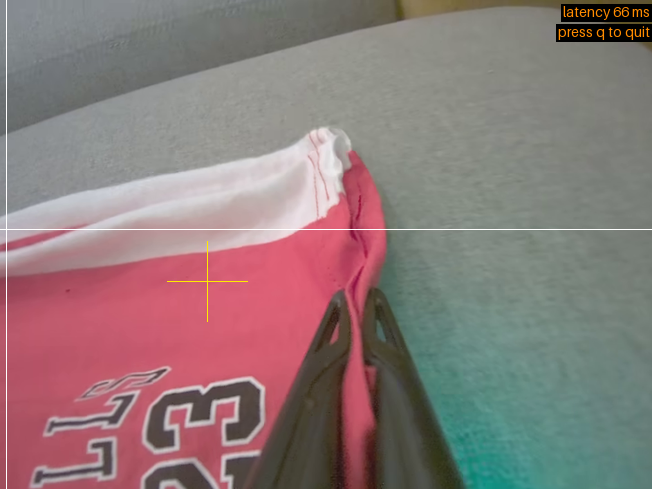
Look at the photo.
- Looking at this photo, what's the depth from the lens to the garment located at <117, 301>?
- 16.0 centimeters
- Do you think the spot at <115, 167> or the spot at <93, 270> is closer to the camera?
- The spot at <93, 270>
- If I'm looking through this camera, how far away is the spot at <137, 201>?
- 17.9 centimeters
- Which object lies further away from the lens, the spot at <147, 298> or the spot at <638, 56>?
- The spot at <638, 56>
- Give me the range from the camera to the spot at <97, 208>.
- 18.1 centimeters
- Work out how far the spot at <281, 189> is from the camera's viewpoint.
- 16.5 centimeters
